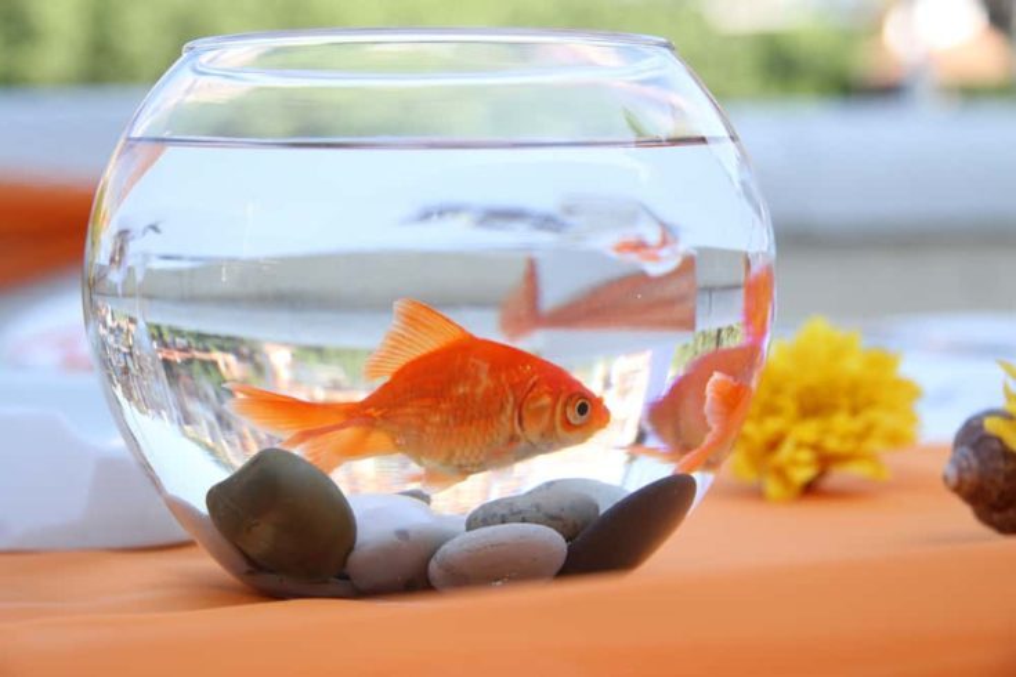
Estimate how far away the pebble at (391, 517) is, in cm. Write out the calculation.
Edges: (356, 538), (435, 514)
True size ≈ 2.2 cm
Apparent size = √((435 − 356)² + (538 − 514)²) = 83 px
Focal length ≈ 2570 px
Depth = focal length × true size ÷ apparent size = 2570 × 2.2 ÷ 83 = 68.1 cm
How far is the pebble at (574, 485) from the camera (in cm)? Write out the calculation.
Edges: (528, 490), (629, 492)
True size ≈ 2.7 cm
Apparent size = √((629 − 528)² + (492 − 490)²) = 101 px
Depth = focal length × true size ÷ apparent size = 2570 × 2.7 ÷ 101 = 68.7 cm
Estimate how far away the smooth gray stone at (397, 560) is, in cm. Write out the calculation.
Edges: (353, 550), (461, 532)
True size ≈ 2.9 cm
Apparent size = √((461 − 353)² + (550 − 532)²) = 109 px
Depth = focal length × true size ÷ apparent size = 2570 × 2.9 ÷ 109 = 68.4 cm
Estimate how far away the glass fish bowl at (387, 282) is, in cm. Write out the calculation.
Edges: (83, 312), (773, 312)
True size ≈ 18.0 cm
Apparent size = 773 − 83 = 690 px
Depth = focal length × true size ÷ apparent size = 2570 × 18.0 ÷ 690 = 67.0 cm
